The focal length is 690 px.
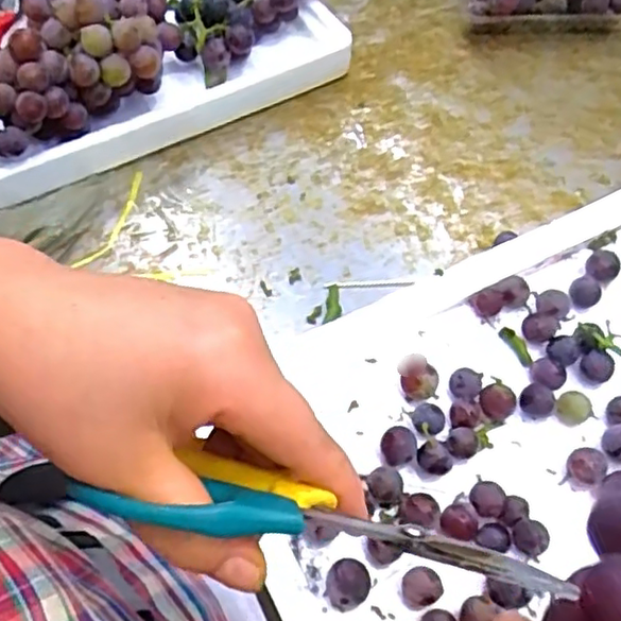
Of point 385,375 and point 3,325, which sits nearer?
point 3,325

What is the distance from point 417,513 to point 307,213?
286mm

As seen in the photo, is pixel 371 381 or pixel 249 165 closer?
pixel 371 381

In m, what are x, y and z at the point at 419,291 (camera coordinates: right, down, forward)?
(0.085, -0.015, 0.545)

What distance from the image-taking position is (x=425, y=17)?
75.0cm

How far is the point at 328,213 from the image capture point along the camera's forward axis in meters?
0.62

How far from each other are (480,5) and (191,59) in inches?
11.67

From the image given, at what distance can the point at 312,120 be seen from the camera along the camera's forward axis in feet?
2.22

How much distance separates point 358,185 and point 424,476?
0.28 meters

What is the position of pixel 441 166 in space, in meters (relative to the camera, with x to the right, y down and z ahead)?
(0.119, -0.133, 0.643)

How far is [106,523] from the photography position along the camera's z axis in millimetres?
362

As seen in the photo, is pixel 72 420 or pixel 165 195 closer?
pixel 72 420

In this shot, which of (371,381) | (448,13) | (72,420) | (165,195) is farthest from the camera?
(448,13)

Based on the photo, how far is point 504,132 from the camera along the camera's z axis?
2.174 feet

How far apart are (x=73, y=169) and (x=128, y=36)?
0.13 metres

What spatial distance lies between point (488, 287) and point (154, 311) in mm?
385

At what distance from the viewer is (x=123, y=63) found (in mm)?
592

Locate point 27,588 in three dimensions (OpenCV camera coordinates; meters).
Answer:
(-0.092, 0.090, 0.222)

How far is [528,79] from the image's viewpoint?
2.272 ft

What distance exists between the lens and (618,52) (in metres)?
0.72

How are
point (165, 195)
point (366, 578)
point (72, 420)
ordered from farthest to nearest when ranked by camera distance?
1. point (165, 195)
2. point (366, 578)
3. point (72, 420)

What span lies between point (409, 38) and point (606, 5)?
19.6 centimetres

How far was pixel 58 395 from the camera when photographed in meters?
0.20
